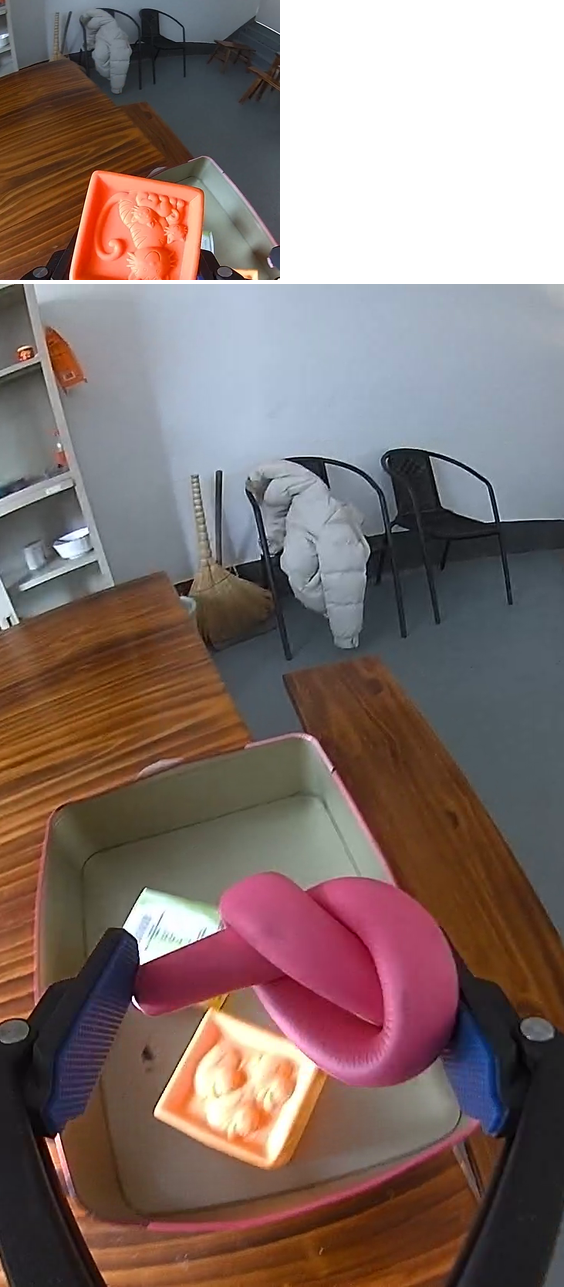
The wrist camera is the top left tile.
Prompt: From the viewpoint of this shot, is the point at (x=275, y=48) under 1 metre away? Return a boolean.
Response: false

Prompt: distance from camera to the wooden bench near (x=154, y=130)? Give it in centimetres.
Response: I'd estimate 90.8 centimetres.

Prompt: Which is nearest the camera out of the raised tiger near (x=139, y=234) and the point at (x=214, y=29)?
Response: It looks like the raised tiger near (x=139, y=234) is nearer.

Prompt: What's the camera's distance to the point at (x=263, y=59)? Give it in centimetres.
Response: Roughly 298.9 centimetres.

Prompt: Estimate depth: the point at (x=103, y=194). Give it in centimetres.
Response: About 8.8 centimetres from the camera.

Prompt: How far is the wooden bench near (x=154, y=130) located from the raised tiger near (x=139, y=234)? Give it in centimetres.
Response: approx 83.6 centimetres

